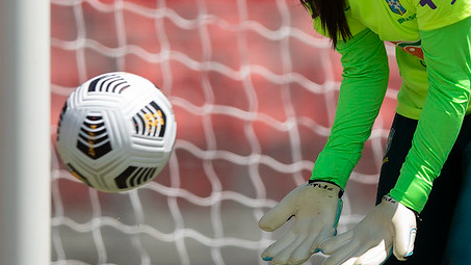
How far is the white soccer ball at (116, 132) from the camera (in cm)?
1417.4
